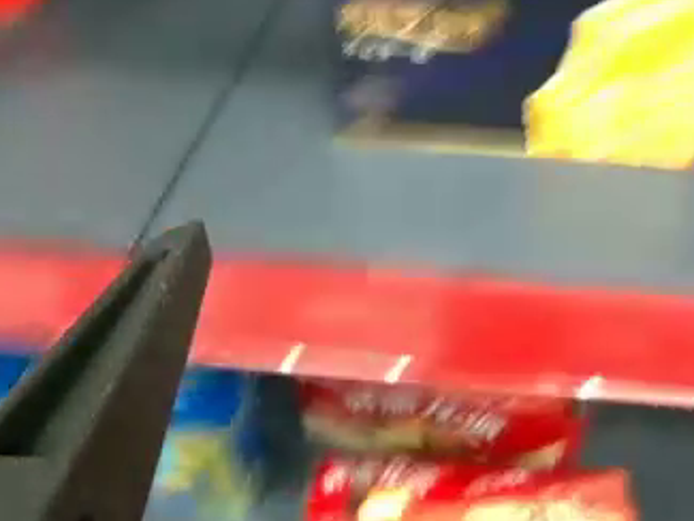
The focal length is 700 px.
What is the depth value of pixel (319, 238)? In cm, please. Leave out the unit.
28.0

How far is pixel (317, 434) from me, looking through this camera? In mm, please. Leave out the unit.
682

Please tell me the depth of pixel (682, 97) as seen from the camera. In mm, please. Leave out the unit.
273

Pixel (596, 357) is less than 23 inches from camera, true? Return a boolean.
true

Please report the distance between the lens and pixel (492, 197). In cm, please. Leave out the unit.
29.0

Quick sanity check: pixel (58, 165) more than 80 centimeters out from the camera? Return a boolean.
false

